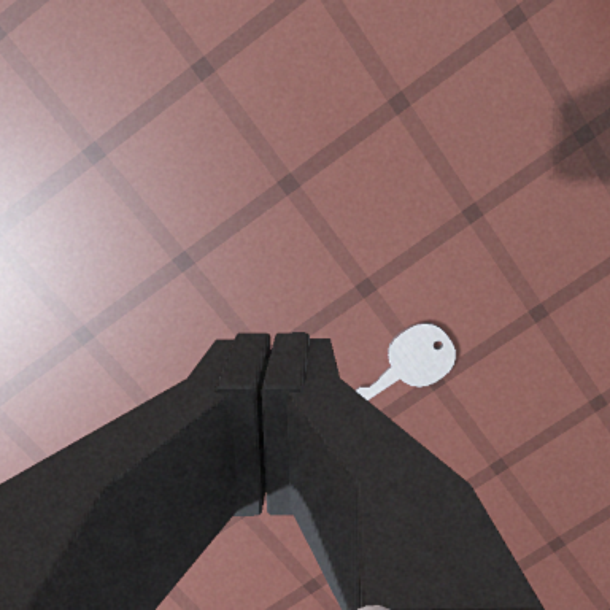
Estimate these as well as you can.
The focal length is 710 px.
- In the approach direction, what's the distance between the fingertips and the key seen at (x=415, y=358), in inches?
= 4.7
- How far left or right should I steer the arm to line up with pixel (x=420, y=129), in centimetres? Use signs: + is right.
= 4.2
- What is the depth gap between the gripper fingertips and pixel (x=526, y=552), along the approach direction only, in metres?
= 0.124
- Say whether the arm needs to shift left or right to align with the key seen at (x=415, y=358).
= right
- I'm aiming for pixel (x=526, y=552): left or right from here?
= right
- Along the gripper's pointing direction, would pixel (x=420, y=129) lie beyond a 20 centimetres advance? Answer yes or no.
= No
